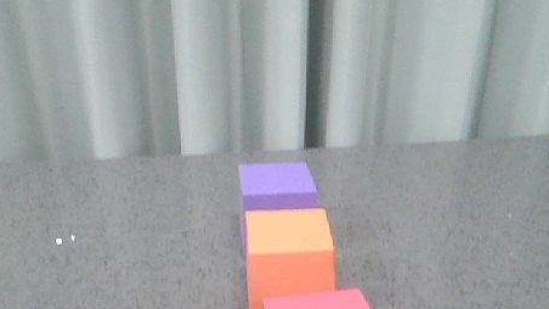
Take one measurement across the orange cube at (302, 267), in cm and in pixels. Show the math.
Actual size ≈ 5.9 cm
Endpoints: (247, 269), (334, 266)
Apparent size = sqrt((334 - 247)^2 + (269 - 266)^2) = 87 px
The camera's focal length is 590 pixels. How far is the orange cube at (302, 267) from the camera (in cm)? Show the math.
Depth = focal length * actual size / apparent size = 590 * 5.9 / 87 = 40.0 cm
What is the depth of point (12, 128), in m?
0.667
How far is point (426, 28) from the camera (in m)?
0.700
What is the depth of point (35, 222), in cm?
55.1
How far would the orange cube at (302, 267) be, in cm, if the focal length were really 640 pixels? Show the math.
Depth = focal length * actual size / apparent size = 640 * 5.9 / 87 = 43.4 cm
